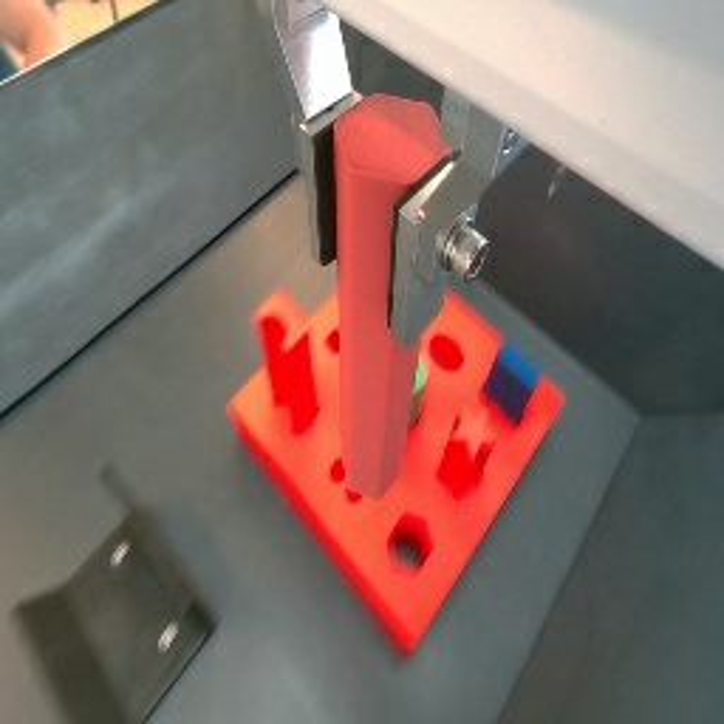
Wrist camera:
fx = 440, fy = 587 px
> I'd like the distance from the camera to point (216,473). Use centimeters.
43.9 cm
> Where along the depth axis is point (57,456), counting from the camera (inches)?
17.5 in
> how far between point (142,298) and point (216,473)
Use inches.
8.0 in
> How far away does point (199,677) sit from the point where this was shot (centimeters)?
36.4 cm
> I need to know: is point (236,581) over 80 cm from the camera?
no
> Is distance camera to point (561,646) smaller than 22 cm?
no
